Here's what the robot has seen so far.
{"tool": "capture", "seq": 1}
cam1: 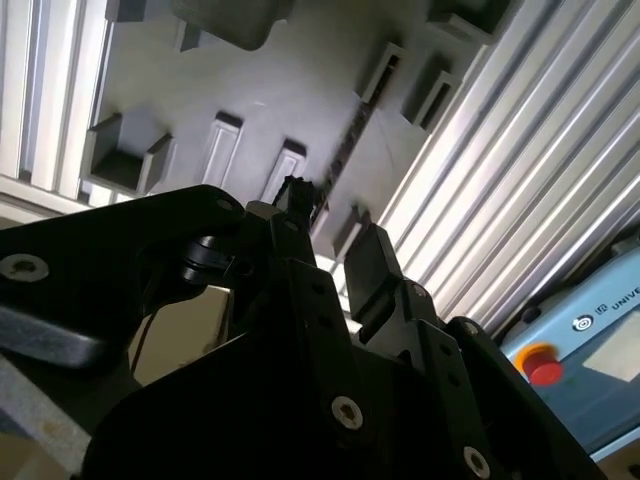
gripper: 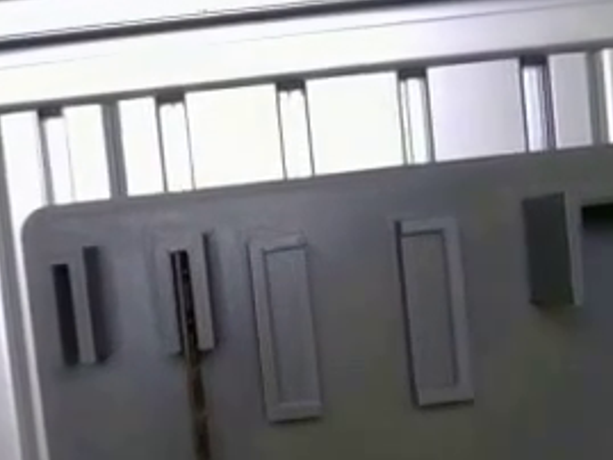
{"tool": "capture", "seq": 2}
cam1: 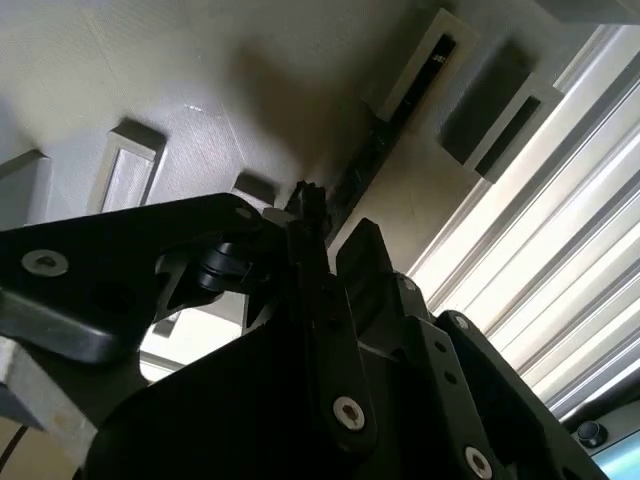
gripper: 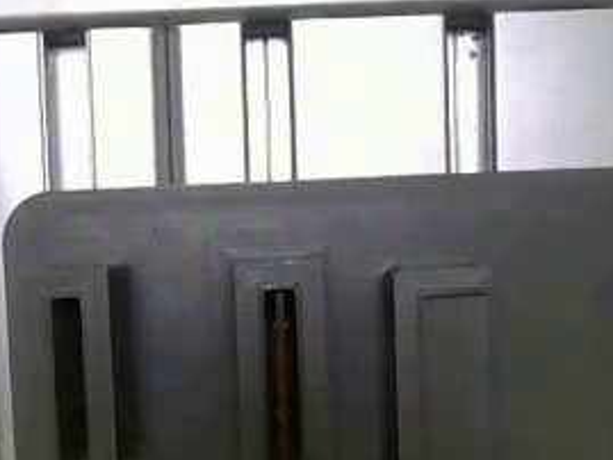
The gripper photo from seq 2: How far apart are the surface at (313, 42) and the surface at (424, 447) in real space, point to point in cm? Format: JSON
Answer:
{"answer_cm": 8.1}
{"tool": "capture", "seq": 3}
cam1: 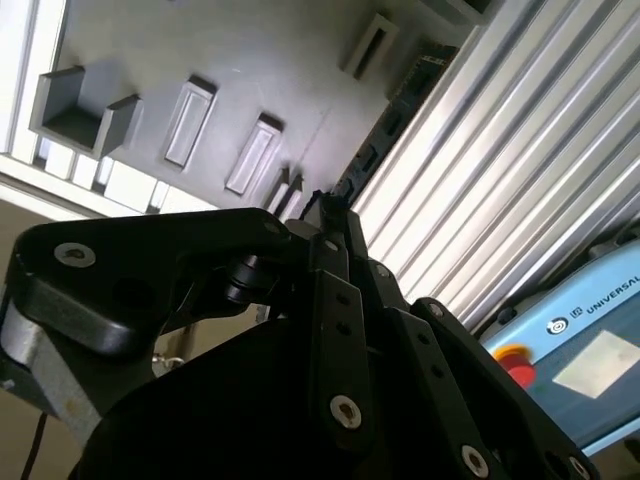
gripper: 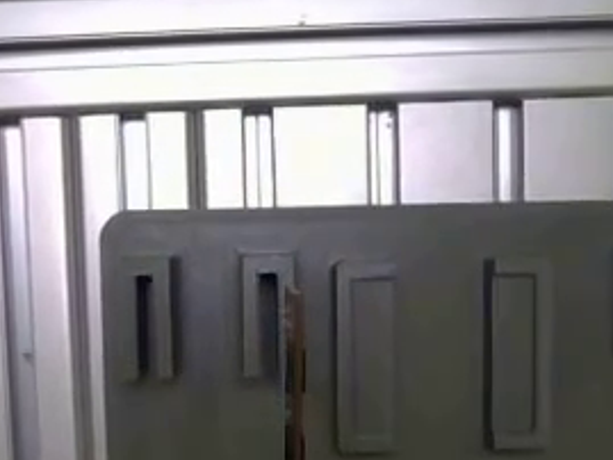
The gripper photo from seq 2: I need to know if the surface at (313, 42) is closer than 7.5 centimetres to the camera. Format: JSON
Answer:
{"answer": false}
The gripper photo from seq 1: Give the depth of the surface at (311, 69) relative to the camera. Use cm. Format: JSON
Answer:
{"answer_cm": 30.1}
